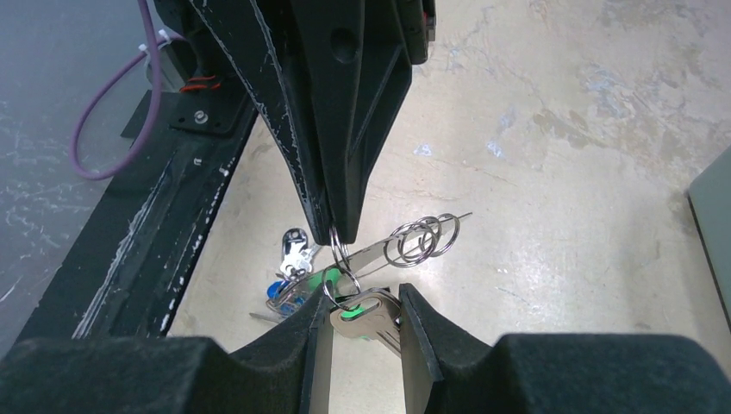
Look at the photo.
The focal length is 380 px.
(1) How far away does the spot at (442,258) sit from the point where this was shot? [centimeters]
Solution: It's roughly 31.9 cm from the lens.
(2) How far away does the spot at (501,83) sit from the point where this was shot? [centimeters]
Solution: Somewhere near 40.6 cm.
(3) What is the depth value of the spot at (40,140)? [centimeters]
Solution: It's roughly 38.5 cm from the lens.
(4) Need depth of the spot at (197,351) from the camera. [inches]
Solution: 1.3 in, roughly.
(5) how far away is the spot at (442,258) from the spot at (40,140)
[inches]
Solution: The distance is about 16.8 in.
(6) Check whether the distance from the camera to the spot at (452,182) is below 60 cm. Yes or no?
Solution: Yes.
